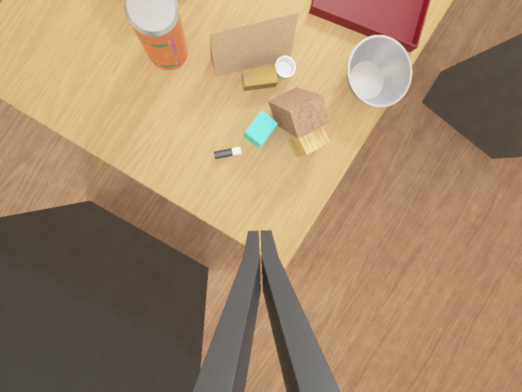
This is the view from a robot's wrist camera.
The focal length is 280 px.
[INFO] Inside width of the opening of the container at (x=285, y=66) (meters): 0.032 m
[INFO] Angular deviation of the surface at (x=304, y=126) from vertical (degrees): 63 deg
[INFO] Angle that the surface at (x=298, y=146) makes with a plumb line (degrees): 1 deg
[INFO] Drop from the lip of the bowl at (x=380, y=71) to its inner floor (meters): 0.044 m
